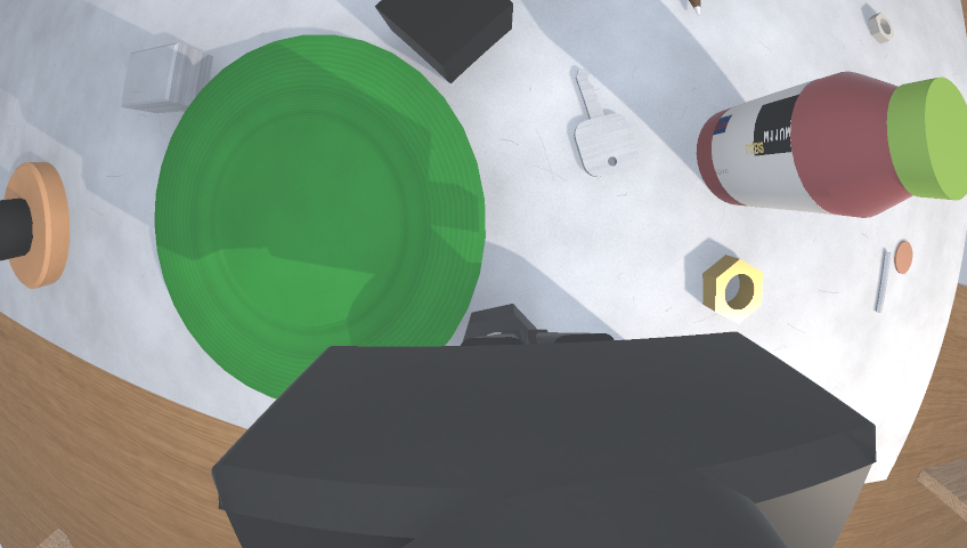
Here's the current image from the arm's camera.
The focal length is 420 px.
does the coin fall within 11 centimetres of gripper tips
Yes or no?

No

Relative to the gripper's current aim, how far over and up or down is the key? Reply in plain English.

That's 3.4 centimetres to the right and 7.6 centimetres up.

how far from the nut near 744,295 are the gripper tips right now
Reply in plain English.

Approximately 11.0 centimetres.

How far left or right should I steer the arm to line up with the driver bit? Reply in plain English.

21.8 centimetres to the right.

